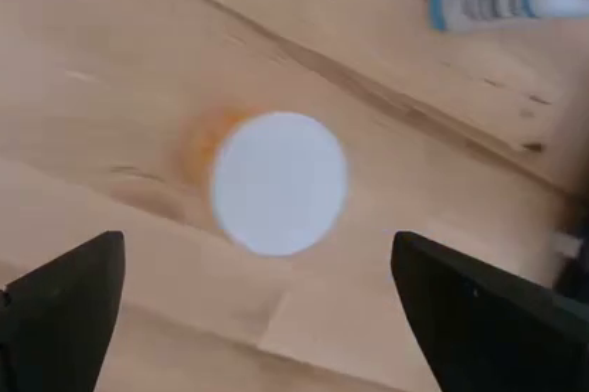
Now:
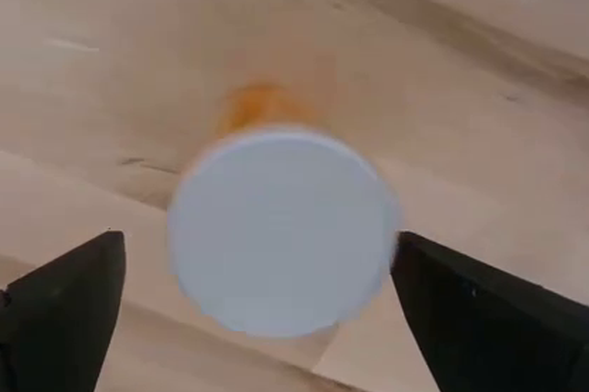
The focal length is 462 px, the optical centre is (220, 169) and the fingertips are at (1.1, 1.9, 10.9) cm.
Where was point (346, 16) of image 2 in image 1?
[279, 66]
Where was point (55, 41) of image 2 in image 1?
[64, 72]
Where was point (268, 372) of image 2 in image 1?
[221, 352]
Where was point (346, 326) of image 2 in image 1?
[287, 297]
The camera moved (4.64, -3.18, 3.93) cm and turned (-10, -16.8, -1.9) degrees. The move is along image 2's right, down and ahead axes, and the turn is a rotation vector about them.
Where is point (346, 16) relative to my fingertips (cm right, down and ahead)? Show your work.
In image 1: (279, 66)
Lens distortion: small
Corrected for the turn = (279, 66) rotated by (10, 16.8, 1.9) degrees = (441, -33)
Shift in x = 441 − 346 = 95 px
Pixels from centre = 441 − 220 = 221 px
Depth = (focal length × move right − pixels from centre × move ahead) / shift = (462 × 4.64 − 221 × 3.93) / 95 = (2143.68 − 868.53) / 95 = 1275.15 / 95 = 13.4 cm
Right of the camera = (x − centre x) × depth / focal length = (346 − 220) × 13.4 / 462 = 3.7 cm
Down from the camera = (y − centre y) × depth / focal length = (16 − 169) × 13.4 / 462 = -4.4 cm
From the fingertips = (right, down, depth) − fingertips = (3.7, -4.4, 13.4) − (1.1, 1.9, 10.9) = (2.6, -6.3, 2.5) cm
Would the fingertips close on that exact spot? no
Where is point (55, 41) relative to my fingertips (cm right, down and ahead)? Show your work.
In image 1: (64, 72)
Lens distortion: small
Corrected for the turn = (64, 72) rotated by (10, 16.8, 1.9) degrees = (206, -12)
Shift in x = 206 − 55 = 151 px
Pixels from centre = 206 − 220 = -14 px
Depth = (focal length × move right − pixels from centre × move ahead) / shift = (462 × 4.64 − (-14) × 3.93) / 151 = (2143.68 − (-55.02)) / 151 = 2198.7 / 151 = 14.6 cm
Right of the camera = (x − centre x) × depth / focal length = (55 − 220) × 14.6 / 462 = -5.2 cm
Down from the camera = (y − centre y) × depth / focal length = (41 − 169) × 14.6 / 462 = -4.0 cm
From the fingertips = (right, down, depth) − fingertips = (-5.2, -4.0, 14.6) − (1.1, 1.9, 10.9) = (-6.3, -5.9, 3.7) cm
Would the fingertips close on that exact spot? no
